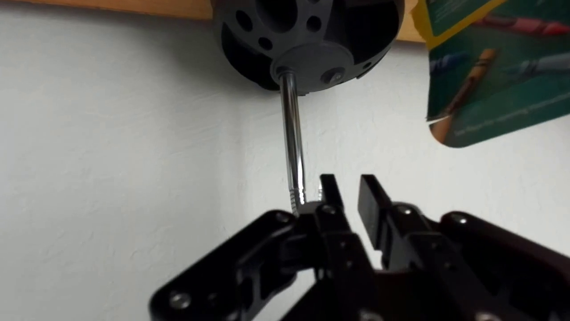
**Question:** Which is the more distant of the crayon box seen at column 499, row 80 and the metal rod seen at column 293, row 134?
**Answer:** metal rod

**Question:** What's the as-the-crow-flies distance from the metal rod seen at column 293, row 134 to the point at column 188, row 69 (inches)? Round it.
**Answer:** 7

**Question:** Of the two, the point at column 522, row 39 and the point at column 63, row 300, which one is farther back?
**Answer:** point at column 63, row 300

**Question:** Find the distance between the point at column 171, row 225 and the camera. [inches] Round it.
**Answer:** 12

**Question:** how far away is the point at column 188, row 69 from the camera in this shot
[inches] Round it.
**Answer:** 14

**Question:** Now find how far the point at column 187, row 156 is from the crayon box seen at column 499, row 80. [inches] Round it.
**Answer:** 10

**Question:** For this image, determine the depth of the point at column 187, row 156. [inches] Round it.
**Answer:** 13

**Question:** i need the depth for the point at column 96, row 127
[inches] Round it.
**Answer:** 12

